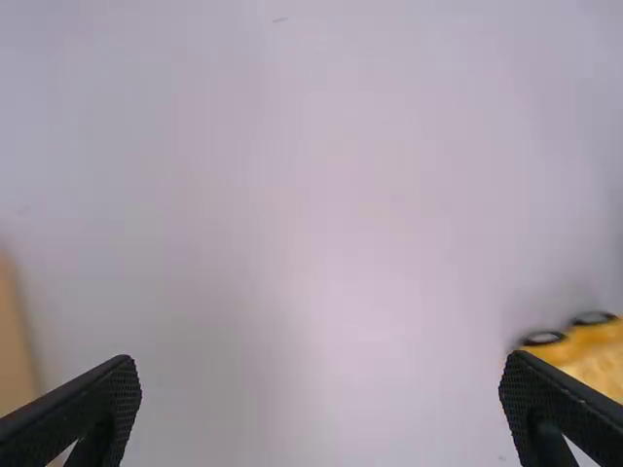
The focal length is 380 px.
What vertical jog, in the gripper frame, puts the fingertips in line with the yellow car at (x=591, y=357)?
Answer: Move the gripper 10.9 cm down.
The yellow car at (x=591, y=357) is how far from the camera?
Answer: About 25.0 cm.
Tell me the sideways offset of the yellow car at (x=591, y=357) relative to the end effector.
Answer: Probably 18.0 cm right.
